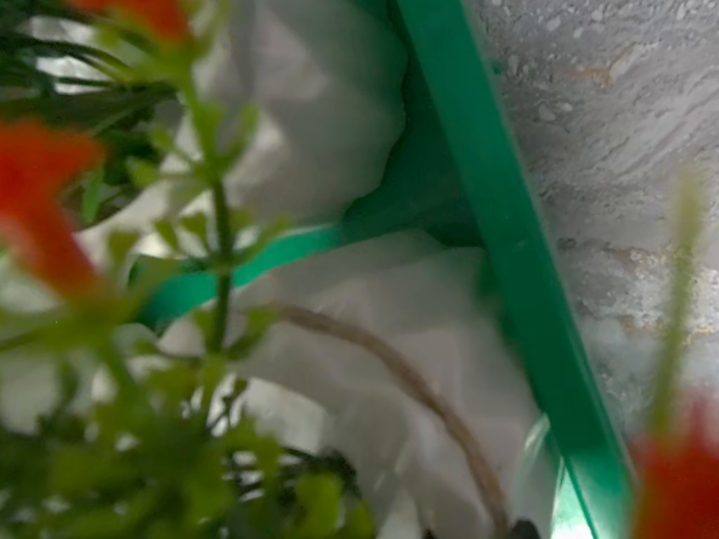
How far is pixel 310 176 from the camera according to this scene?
14.4cm

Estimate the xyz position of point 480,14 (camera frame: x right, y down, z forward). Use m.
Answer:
(0.036, -0.071, 0.163)

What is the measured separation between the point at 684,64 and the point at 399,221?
0.307 feet

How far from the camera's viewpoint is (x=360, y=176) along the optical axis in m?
0.165

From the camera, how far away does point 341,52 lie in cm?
13.7

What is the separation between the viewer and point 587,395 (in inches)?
4.05

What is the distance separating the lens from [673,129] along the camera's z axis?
0.142 meters

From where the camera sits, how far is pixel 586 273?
0.159m

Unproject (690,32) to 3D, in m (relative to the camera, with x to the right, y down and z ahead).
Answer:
(0.090, -0.060, 0.137)

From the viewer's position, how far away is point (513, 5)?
0.158m

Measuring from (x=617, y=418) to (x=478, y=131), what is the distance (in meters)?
0.102

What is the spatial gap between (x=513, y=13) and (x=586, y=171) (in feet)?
0.159

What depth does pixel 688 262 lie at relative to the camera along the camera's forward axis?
0.145 m

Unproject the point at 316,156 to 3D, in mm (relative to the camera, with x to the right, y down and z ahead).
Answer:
(-9, -26, 141)

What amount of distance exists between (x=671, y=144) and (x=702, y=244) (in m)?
0.028

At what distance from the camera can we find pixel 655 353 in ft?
0.503
